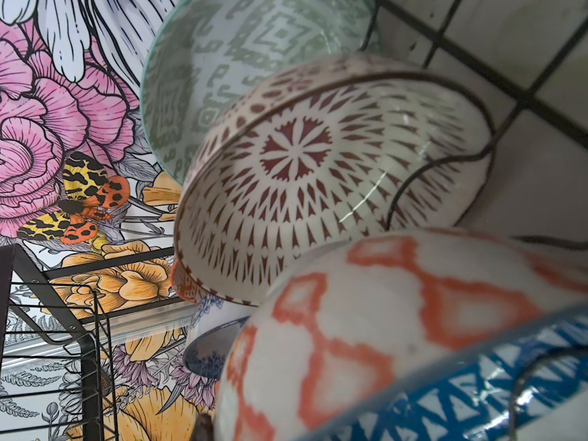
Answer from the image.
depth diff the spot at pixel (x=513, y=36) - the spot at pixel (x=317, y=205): -6.8 cm
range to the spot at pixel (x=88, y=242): 38.1 cm
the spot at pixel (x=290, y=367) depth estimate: 6.8 cm
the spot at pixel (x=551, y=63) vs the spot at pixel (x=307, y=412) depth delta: 4.3 cm
